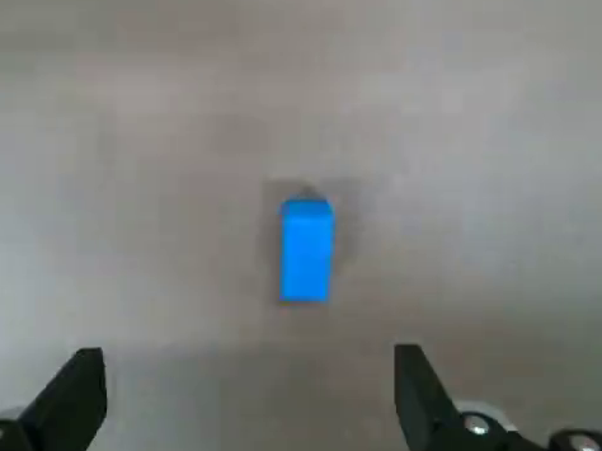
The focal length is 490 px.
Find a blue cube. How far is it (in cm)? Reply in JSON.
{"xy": [306, 248], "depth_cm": 20.8}
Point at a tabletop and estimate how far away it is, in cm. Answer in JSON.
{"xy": [508, 59], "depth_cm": 21.2}
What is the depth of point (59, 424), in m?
0.111
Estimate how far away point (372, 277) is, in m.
0.241
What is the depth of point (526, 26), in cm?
20.8
